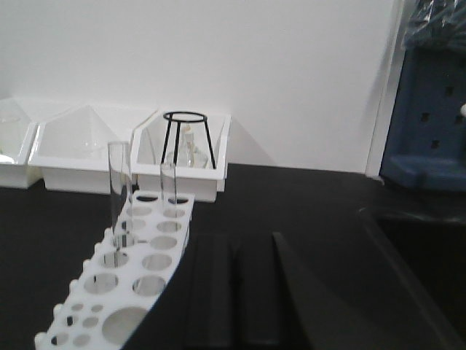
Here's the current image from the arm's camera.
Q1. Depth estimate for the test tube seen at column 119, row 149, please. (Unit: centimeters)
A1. Approx. 27.0 cm

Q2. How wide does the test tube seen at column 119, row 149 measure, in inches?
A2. Approx. 0.6 in

